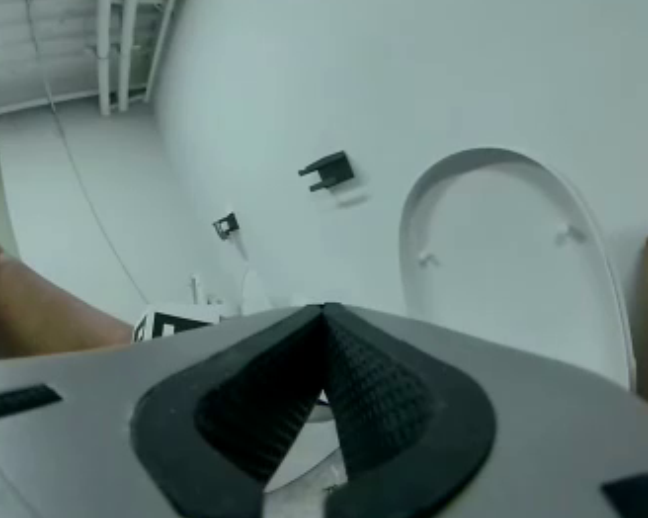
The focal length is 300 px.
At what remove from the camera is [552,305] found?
0.428m

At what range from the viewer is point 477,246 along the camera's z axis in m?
0.496

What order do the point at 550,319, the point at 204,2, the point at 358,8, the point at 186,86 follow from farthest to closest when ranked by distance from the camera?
1. the point at 186,86
2. the point at 204,2
3. the point at 358,8
4. the point at 550,319

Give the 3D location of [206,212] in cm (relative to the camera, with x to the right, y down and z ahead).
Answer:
(-91.2, -32.6, 223.0)

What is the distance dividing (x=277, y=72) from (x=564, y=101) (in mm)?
971

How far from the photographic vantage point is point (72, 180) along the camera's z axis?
7.086 ft

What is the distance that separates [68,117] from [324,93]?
279.6cm

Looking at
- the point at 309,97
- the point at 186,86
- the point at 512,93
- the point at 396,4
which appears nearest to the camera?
the point at 512,93

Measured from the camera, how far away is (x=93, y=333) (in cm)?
26.5

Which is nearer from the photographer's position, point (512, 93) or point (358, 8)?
point (512, 93)

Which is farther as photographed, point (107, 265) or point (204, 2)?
point (107, 265)

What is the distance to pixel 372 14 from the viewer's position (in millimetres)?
616

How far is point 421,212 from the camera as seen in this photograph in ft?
1.804

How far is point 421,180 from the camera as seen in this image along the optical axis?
0.513m

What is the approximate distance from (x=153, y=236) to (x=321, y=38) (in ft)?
7.899

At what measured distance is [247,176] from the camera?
1.510 meters

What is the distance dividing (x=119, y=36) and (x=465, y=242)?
2.486 m

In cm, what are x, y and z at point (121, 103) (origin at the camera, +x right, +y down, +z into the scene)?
(-191.5, -130.5, 219.1)

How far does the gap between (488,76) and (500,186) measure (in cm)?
29.8

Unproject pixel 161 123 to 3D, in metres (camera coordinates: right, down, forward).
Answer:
(-1.532, -1.160, 2.353)

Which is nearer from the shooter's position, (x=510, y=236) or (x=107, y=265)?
(x=510, y=236)

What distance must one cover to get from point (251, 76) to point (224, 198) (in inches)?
36.06

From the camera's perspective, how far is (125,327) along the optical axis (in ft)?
0.960
